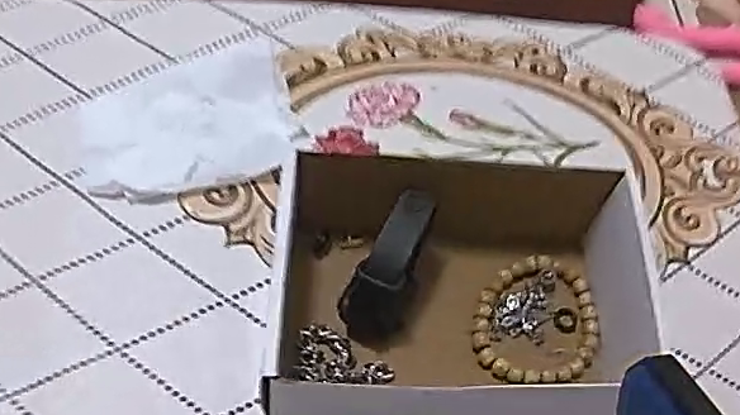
If the white tissue were pushed to the right in the image, would it end up nearer the photo's centre?
=> yes
To keep a napkin apart from the cardboard box at pixel (497, 214), which side of the photo, right or left, should it be placed on?
=> left
